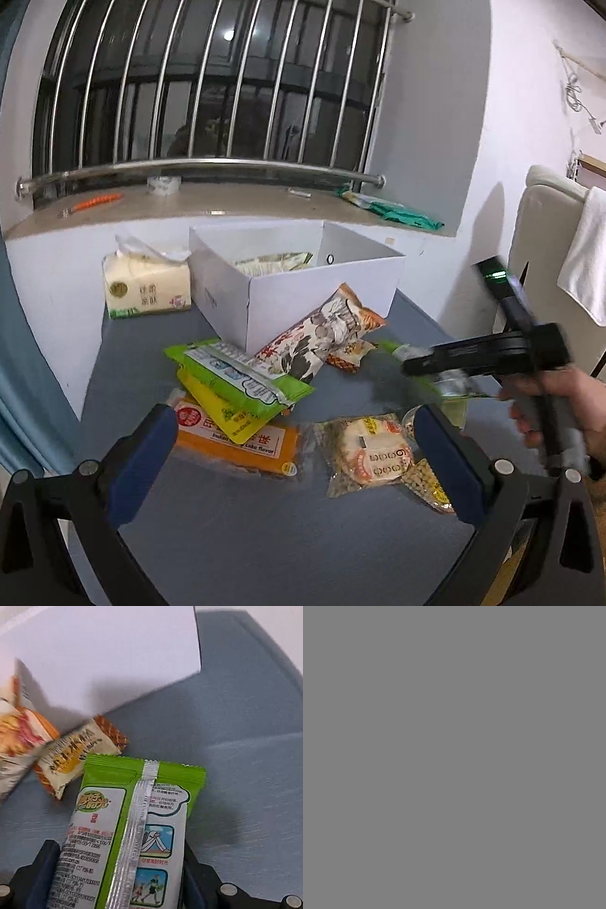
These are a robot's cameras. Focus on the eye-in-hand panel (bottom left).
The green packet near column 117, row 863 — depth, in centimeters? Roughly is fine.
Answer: 9 cm
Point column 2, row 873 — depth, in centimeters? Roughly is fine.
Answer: 15 cm
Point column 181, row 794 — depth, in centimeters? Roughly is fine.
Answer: 12 cm
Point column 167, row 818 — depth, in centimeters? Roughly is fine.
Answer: 11 cm
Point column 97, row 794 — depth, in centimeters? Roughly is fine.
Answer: 12 cm
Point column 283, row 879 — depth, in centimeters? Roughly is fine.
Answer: 12 cm
